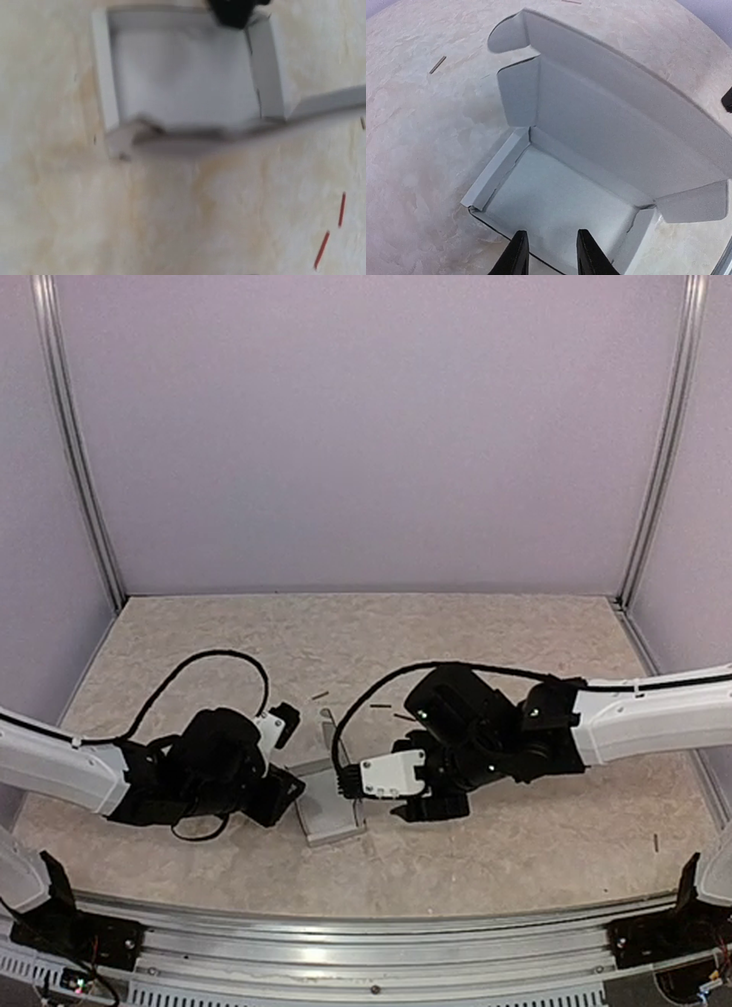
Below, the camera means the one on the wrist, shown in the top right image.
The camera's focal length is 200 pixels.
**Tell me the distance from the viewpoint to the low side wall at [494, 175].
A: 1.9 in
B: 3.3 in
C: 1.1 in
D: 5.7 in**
D

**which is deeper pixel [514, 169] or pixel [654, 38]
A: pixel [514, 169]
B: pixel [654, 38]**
B

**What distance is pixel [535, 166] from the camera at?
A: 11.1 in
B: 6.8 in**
B

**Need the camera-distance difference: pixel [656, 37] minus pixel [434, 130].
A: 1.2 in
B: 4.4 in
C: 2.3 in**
B

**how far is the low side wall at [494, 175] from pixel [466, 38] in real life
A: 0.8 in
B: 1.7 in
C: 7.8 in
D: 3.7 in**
C

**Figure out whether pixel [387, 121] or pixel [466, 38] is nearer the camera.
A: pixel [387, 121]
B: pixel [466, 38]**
A

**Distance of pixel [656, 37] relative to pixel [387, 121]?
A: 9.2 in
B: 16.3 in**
B

